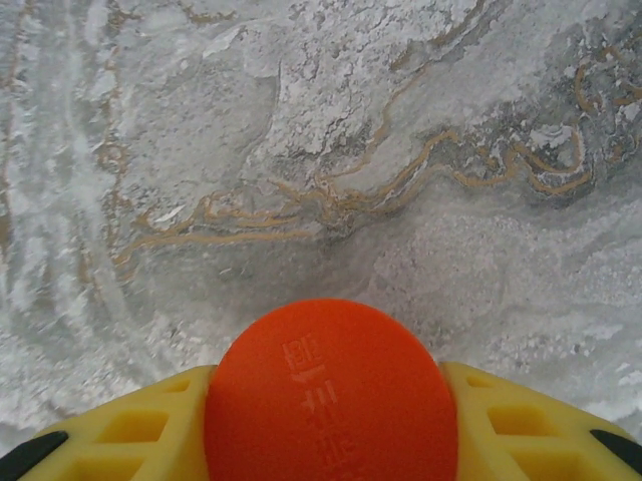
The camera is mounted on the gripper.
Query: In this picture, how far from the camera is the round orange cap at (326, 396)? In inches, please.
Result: 2.9
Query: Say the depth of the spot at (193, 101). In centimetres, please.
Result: 12.7
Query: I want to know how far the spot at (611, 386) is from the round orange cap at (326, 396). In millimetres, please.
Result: 94
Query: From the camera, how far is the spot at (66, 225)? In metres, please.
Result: 0.132
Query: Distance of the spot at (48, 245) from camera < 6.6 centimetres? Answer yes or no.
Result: No
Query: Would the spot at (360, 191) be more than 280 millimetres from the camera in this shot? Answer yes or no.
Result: No
